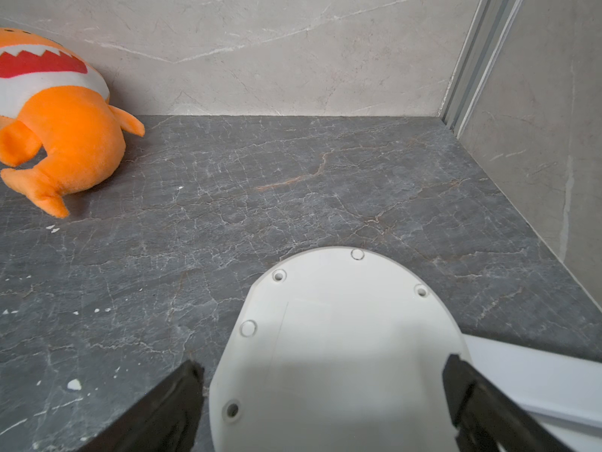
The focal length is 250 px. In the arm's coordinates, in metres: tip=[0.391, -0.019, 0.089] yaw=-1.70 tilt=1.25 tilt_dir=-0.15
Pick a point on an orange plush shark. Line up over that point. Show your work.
Orange plush shark: pixel (45, 95)
Where the gripper would land: (327, 391)
Gap right in the picture ≈ -0.275 m
Gap up in the picture ≈ 0.220 m
Picture right, in the arm's axes = (cos(yaw), sin(yaw)) = (cos(-1.70), sin(-1.70)) = (-0.129, -0.992)
Picture up, in the arm's axes = (-sin(yaw), cos(yaw)) = (0.992, -0.129)
Move = gap right * picture right + gap up * picture up = -0.275 * (-0.129, -0.992) + 0.220 * (0.992, -0.129) = (0.254, 0.244) m
Target = tip + move = (0.391, -0.019) + (0.254, 0.244) = (0.645, 0.225) m
Distance to move = sqrt(0.254^2 + 0.244^2) = 0.352 m
Lined up before the move (within 0.02 m)? 0.352 >= 0.02, so no
